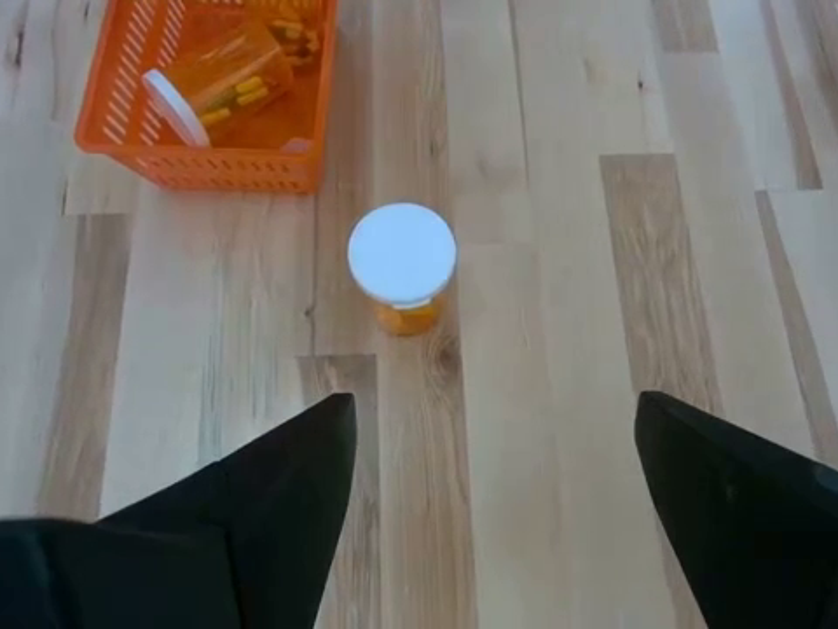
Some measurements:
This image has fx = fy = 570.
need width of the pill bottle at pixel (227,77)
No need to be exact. Approximately 4 centimetres
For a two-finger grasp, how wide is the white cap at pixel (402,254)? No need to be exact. Approximately 5 centimetres
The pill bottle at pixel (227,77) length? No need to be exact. Approximately 7 centimetres
